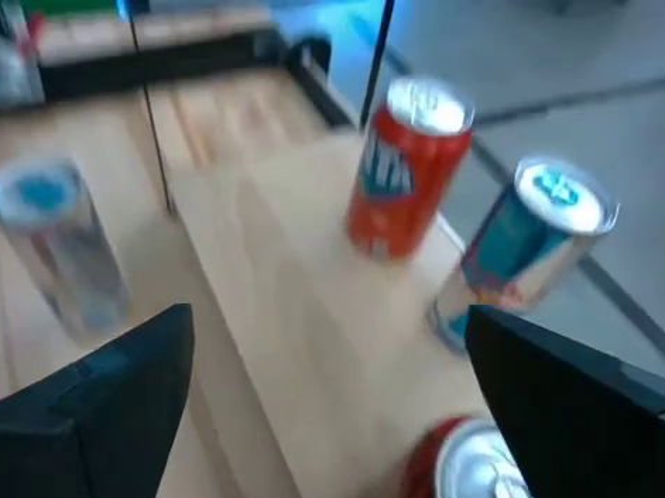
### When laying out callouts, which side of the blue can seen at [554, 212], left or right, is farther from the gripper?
Right.

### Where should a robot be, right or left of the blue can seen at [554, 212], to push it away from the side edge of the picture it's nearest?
Right.

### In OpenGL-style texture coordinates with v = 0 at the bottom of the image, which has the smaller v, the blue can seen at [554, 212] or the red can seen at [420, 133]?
The blue can.

